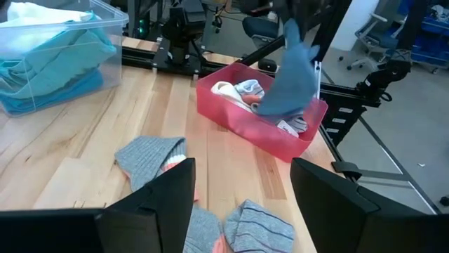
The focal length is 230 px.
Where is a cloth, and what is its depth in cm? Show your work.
Location: (257, 232)
Endpoints: (224, 225), (291, 225)
Span in the image = 291 - 224 = 67 px
Real span ~ 9.0 cm
Depth = focal length * real span / span in the image = 230 * 9.0 / 67 = 30.9 cm
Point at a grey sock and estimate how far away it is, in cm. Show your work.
Location: (141, 157)
Endpoints: (126, 171), (175, 137)
Span in the image = sqrt((175 - 126)**2 + (171 - 137)**2) = 60 px
Real span ~ 9.2 cm
Depth = focal length * real span / span in the image = 230 * 9.2 / 60 = 35.3 cm
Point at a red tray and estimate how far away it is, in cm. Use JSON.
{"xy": [285, 146], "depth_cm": 42.1}
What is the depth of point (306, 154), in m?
0.468
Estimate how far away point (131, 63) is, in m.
0.584
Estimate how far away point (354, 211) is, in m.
0.064
